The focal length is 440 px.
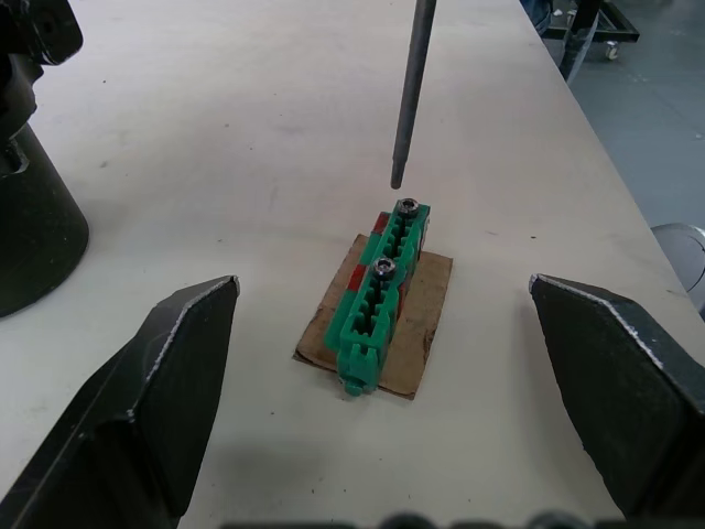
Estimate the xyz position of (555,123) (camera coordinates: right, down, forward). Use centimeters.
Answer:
(7.6, -5.2, 15.9)

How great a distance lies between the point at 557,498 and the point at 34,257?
0.407 ft

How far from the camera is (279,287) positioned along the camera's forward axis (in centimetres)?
10.9

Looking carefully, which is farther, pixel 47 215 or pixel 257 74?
pixel 257 74

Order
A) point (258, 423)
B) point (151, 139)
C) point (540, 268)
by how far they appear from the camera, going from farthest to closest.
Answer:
point (151, 139), point (540, 268), point (258, 423)

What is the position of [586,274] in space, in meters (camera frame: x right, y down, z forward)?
(0.061, 0.003, 0.111)

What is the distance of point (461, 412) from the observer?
0.088 m

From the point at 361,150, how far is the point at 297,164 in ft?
0.074

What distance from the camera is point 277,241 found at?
0.119 meters

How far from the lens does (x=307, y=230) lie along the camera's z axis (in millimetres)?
122

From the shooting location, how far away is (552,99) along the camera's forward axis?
6.73 inches

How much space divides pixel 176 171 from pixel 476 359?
0.108m

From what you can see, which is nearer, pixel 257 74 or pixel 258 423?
pixel 258 423

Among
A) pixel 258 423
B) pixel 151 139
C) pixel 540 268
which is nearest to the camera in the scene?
pixel 258 423

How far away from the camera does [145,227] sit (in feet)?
0.399

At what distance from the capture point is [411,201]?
104mm

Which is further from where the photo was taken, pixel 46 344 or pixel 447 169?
pixel 447 169

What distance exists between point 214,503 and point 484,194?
0.350 feet

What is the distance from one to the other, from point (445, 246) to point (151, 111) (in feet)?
0.402

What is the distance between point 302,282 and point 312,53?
0.134 m

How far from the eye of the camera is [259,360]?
9.5 cm

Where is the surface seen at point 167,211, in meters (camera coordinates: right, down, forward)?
(-0.054, -0.015, 0.126)

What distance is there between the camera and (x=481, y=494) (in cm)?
7.7
